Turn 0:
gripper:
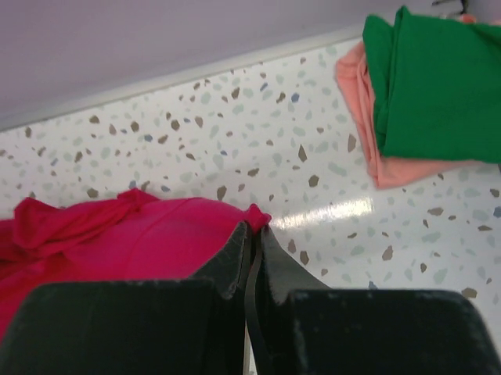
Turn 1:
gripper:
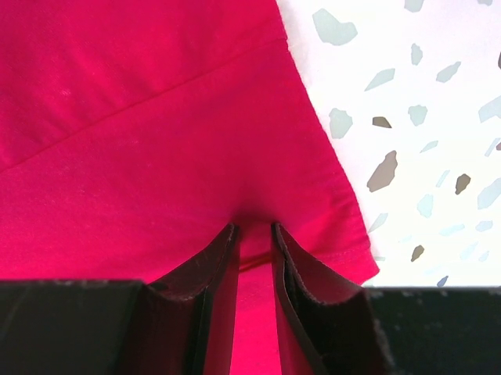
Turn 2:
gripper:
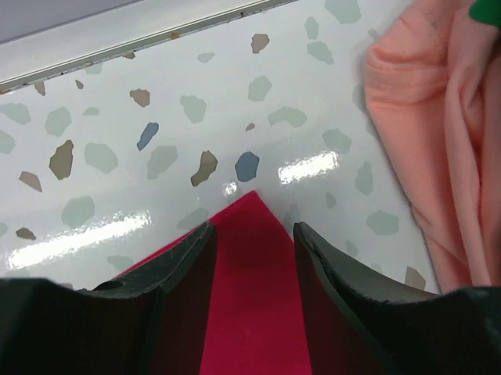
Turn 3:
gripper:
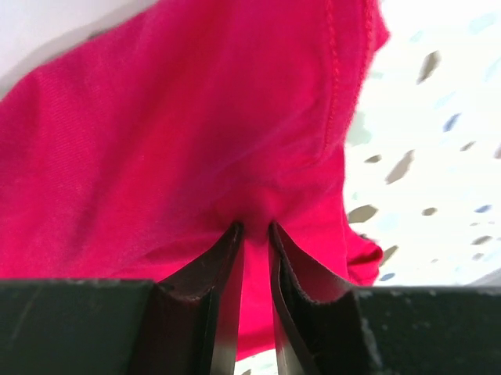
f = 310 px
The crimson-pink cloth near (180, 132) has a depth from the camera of 0.106 meters.
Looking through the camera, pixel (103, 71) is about 0.087 meters away.
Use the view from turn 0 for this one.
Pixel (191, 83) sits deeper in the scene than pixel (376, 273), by 0.083 meters.
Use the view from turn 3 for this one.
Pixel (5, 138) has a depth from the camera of 0.092 meters.
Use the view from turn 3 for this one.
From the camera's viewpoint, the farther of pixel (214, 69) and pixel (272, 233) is pixel (272, 233).
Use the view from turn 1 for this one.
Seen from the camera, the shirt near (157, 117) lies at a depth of 0.119 meters.
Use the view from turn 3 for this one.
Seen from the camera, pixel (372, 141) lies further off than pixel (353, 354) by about 0.111 meters.
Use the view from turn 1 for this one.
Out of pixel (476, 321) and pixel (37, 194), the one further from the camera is pixel (37, 194).
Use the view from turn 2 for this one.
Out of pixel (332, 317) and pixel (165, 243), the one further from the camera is pixel (165, 243).
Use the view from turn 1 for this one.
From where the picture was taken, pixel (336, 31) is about 0.114 meters away.
